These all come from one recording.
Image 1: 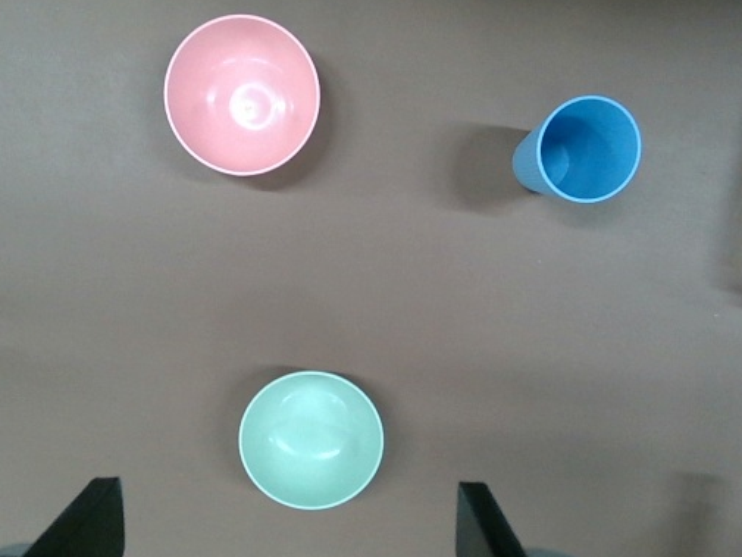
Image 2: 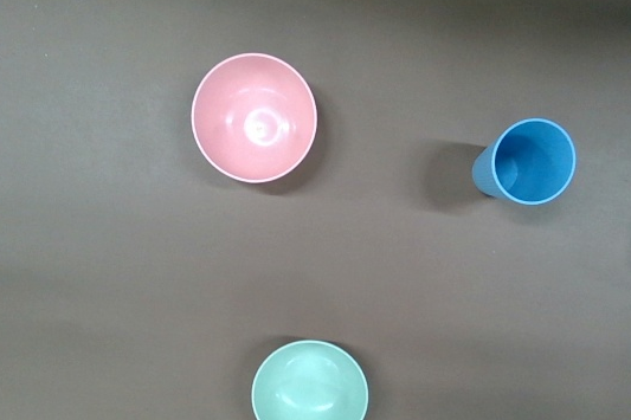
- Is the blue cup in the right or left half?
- Right.
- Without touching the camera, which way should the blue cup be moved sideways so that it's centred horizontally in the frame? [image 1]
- Left.
